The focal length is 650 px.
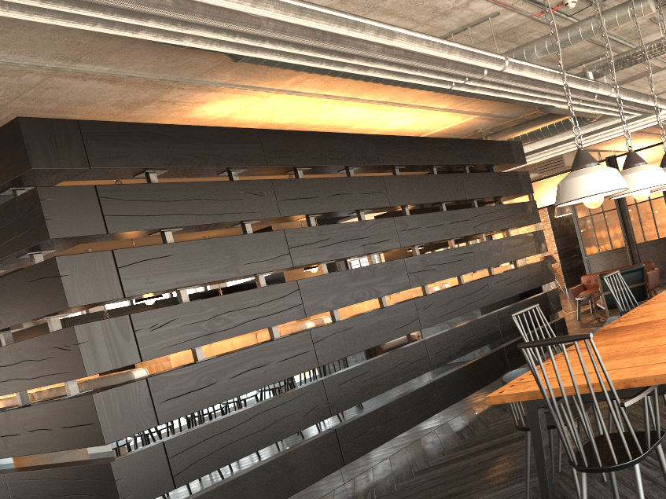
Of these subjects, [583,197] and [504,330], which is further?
[504,330]

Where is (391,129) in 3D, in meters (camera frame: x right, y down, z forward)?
(0.64, -1.38, 7.75)

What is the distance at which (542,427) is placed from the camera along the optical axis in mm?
3019

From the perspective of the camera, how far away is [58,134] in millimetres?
4420

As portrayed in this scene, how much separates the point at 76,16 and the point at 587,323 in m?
8.42

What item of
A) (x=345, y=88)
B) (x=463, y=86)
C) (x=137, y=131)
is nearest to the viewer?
(x=137, y=131)

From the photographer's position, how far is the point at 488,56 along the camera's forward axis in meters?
4.44

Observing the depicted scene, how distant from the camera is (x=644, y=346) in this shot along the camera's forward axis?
2.90 metres

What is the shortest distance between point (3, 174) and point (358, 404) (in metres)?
2.68

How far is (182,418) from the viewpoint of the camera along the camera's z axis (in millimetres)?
4547

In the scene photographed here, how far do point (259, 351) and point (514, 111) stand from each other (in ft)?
15.4

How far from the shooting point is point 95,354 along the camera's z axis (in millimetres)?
4268

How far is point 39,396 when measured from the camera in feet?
18.1

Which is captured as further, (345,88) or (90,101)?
(345,88)

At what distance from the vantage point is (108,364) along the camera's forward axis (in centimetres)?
430

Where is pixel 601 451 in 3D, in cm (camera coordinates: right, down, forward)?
(111, 88, 262)

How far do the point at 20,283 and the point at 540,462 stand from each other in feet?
10.3

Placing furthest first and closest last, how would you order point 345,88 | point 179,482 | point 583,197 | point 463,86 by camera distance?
point 345,88 > point 463,86 > point 179,482 > point 583,197

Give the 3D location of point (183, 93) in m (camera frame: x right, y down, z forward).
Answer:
(-1.02, -1.13, 5.46)

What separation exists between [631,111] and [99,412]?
6182 mm

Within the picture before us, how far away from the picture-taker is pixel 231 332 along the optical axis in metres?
4.83

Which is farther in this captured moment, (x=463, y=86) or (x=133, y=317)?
(x=463, y=86)

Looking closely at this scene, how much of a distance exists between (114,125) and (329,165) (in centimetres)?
165
